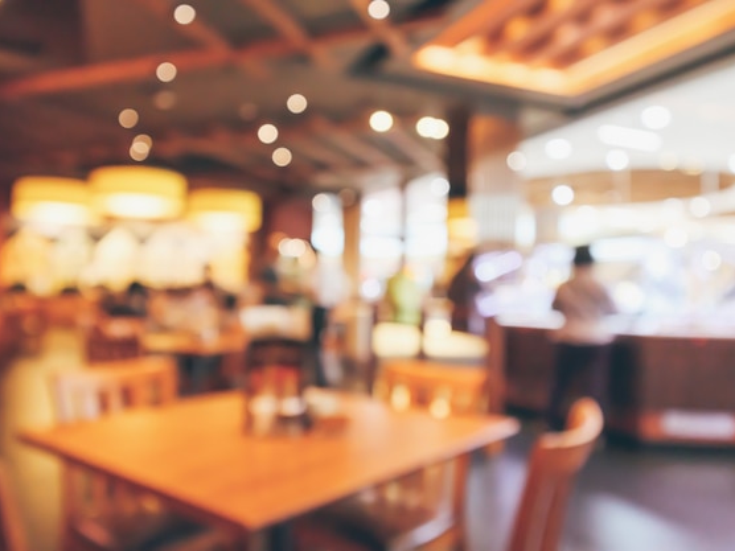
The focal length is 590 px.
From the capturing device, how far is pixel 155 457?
67.0 inches

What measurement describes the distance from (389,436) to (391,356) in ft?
17.1

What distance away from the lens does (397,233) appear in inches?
431

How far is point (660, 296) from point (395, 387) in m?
4.18

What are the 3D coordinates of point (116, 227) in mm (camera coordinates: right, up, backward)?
(-5895, 1120, -13928)

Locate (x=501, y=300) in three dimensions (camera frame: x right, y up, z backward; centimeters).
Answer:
(143, -27, -629)

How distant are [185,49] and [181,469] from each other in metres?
4.56

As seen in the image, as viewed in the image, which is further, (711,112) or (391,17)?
(711,112)

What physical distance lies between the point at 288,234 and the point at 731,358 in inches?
373

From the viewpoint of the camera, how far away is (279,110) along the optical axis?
720 centimetres

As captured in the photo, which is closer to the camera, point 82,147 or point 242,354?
point 242,354

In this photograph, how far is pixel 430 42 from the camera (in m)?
4.71

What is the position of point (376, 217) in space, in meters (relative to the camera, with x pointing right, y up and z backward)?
(0.18, 1.25, -12.68)

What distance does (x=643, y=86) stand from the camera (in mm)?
5194

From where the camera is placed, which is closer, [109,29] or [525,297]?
[109,29]

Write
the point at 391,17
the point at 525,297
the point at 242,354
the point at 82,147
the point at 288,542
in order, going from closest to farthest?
the point at 288,542, the point at 391,17, the point at 242,354, the point at 525,297, the point at 82,147

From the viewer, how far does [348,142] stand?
8719mm

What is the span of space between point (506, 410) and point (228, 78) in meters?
4.53

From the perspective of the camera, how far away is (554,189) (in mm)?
6765

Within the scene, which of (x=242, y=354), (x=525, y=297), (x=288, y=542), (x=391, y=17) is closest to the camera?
(x=288, y=542)

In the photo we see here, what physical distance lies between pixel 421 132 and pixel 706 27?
12.8 ft

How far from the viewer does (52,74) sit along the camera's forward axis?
5972mm

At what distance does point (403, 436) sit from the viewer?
2.01 meters
